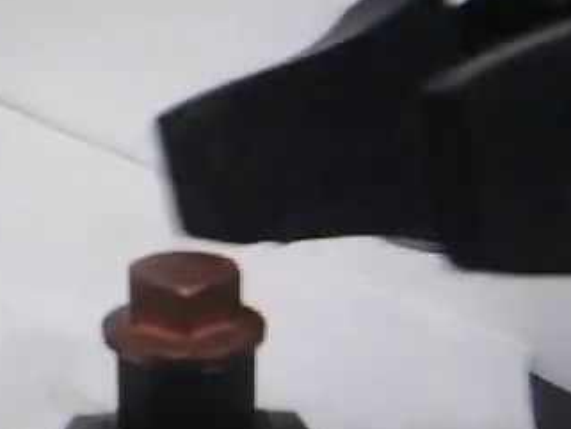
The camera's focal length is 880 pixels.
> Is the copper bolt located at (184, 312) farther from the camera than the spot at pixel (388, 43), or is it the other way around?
The spot at pixel (388, 43).
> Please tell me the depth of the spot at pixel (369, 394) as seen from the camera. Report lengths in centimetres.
58.6 centimetres.
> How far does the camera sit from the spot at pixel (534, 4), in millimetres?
165 millimetres.
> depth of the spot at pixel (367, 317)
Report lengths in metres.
0.671 metres.
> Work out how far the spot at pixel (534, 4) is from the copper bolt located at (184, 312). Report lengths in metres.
0.098 metres.
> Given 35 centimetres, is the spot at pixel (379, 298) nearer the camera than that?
No.
